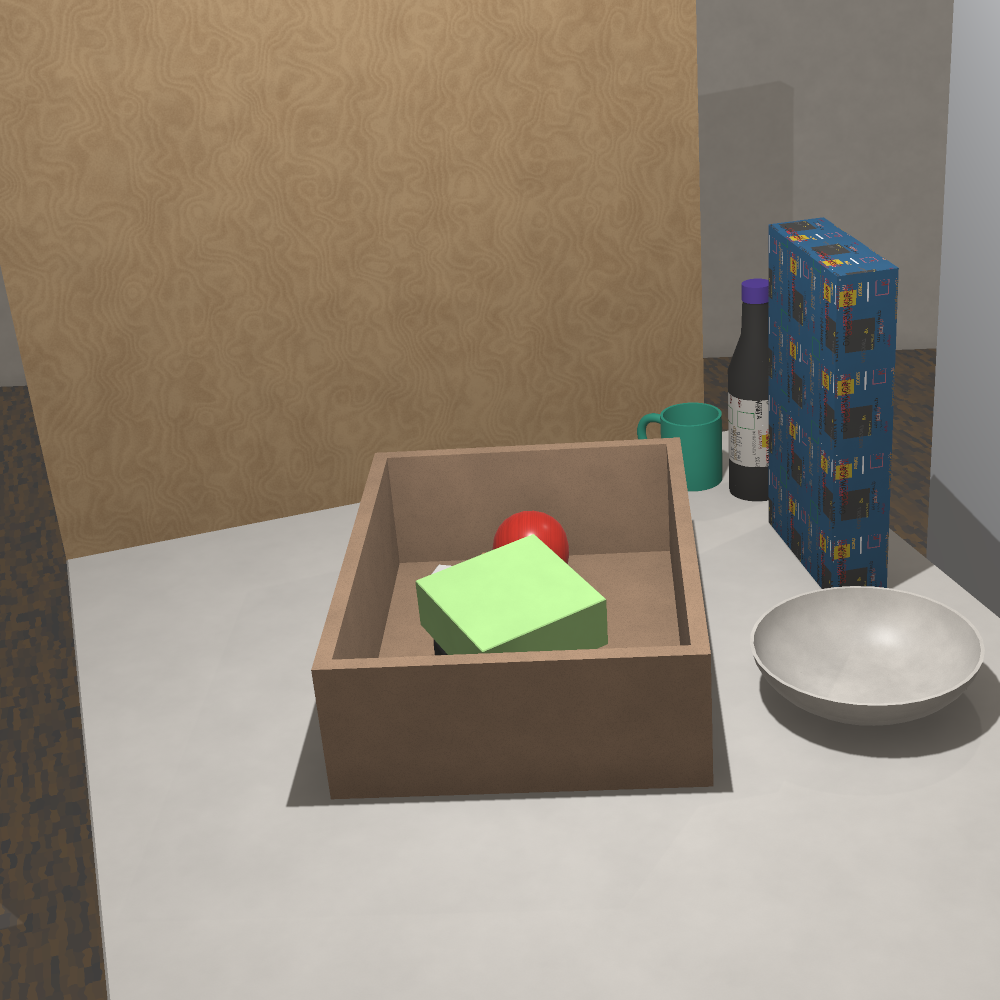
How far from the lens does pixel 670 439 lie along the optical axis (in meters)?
1.50

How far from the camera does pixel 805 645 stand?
52.70 inches

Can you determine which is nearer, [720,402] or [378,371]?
[378,371]

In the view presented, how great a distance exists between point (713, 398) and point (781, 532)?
8.872ft

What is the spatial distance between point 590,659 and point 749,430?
1.719 feet

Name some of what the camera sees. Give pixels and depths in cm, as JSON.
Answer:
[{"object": "bottle", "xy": [750, 398], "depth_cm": 158.1}]

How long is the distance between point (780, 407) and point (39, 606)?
92.81 inches

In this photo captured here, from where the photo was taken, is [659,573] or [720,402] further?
[720,402]

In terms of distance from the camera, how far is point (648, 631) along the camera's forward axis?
1403mm

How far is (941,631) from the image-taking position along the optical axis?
131.3cm

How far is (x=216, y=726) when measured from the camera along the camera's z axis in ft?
4.34

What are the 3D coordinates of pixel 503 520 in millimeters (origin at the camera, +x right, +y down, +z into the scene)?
(3, 20, 1533)

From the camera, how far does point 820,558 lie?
1.44m

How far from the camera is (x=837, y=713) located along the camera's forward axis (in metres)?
1.21

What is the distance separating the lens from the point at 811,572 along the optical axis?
147.5 centimetres

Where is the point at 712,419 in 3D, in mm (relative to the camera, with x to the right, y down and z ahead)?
(232, -88, 1680)

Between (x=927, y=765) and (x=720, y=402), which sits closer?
(x=927, y=765)

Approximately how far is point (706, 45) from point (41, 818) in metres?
2.63
